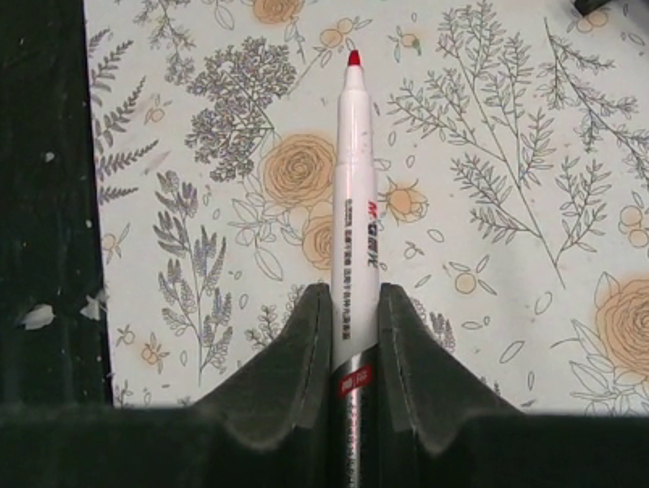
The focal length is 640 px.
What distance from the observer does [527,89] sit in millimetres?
296

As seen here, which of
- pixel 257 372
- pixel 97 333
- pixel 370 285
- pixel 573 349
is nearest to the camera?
pixel 257 372

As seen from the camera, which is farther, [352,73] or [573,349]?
[573,349]

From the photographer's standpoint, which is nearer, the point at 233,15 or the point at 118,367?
the point at 118,367

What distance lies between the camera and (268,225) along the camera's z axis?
1.003 ft

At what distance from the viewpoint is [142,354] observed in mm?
300

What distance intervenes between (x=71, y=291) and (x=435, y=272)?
18.1 cm

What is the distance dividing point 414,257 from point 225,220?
95mm

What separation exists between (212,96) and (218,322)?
0.123 meters

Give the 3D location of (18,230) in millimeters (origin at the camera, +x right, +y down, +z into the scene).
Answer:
(-161, -7, 344)

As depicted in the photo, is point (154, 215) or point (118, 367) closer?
point (118, 367)

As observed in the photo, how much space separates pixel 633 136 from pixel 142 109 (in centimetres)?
24.9

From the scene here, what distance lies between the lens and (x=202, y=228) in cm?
31.4

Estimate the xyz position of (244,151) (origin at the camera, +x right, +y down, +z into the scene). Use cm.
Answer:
(-4.0, -4.7, 32.3)

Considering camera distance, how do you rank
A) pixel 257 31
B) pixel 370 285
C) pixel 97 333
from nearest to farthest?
pixel 370 285 → pixel 97 333 → pixel 257 31

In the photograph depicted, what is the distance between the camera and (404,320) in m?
0.115

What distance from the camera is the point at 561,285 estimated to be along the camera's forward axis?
0.263 m

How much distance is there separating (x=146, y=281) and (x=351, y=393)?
0.218 metres

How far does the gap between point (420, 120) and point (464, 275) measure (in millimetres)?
81

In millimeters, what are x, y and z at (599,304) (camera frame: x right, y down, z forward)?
(114, 25, 256)

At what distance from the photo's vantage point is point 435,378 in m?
0.090

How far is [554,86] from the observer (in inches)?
11.51

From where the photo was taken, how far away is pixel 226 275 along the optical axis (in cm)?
30.3
